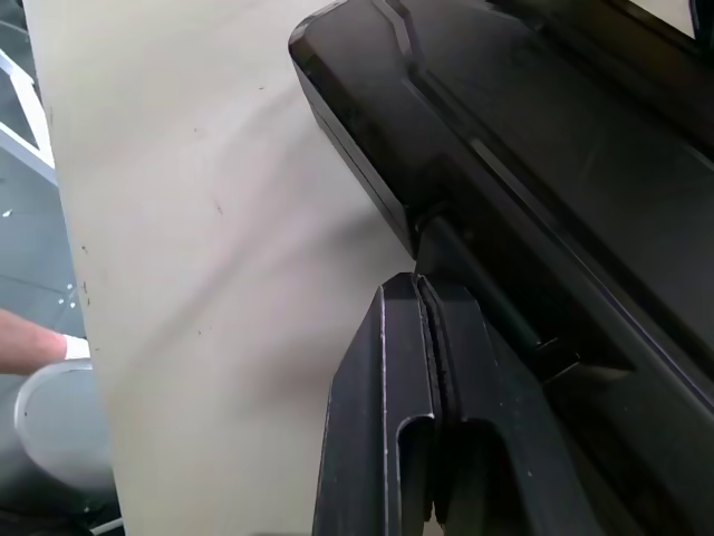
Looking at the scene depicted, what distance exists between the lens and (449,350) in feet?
0.218

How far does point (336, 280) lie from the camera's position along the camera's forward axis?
12.2 cm

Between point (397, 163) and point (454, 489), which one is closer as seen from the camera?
point (454, 489)

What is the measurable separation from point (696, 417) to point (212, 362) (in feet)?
0.337

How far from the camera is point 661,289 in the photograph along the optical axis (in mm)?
69

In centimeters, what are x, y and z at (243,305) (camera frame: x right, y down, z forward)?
(-3.0, 1.1, 12.5)

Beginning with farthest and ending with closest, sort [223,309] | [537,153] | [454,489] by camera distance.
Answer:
[223,309] → [537,153] → [454,489]

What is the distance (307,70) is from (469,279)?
70mm

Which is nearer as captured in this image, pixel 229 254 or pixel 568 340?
pixel 568 340

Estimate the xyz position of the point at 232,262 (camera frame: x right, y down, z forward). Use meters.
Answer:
(-0.036, -0.001, 0.133)

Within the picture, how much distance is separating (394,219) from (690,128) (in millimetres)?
60

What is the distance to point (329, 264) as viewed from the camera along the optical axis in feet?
0.411

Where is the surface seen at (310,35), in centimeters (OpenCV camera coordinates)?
(-1.1, -6.3, 11.8)

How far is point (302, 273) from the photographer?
0.413 feet

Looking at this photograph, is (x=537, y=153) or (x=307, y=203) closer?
(x=537, y=153)

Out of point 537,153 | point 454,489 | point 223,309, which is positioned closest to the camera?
point 454,489

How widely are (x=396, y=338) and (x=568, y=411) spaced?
30mm

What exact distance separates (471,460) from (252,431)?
0.062 m

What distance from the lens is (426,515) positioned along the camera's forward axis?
0.063 meters

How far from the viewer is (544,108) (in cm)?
8.9

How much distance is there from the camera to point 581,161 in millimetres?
82

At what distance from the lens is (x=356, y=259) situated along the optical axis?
0.408ft
